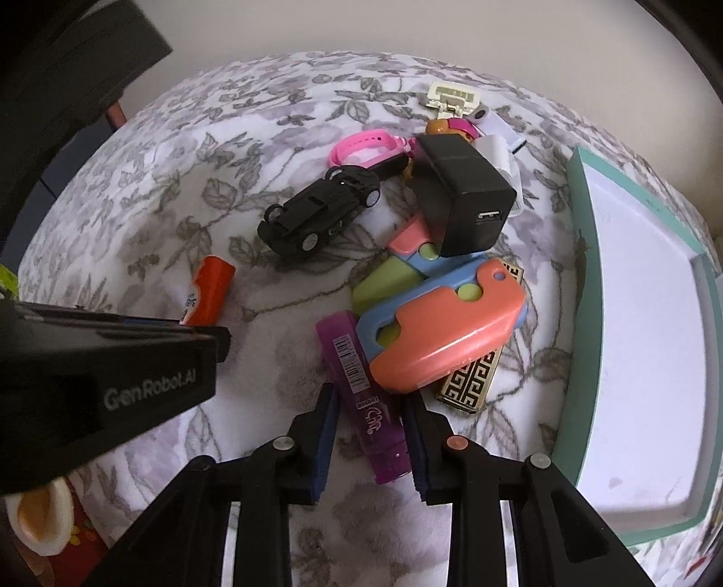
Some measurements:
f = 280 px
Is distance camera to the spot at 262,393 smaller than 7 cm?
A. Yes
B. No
B.
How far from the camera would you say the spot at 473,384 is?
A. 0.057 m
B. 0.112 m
B.
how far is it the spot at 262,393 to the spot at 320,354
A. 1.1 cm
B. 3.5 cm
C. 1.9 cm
B.
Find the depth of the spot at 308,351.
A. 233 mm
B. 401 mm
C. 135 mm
C.
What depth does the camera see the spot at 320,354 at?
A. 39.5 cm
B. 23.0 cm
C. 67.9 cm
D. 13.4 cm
D.
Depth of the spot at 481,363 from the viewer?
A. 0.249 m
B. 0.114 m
B.
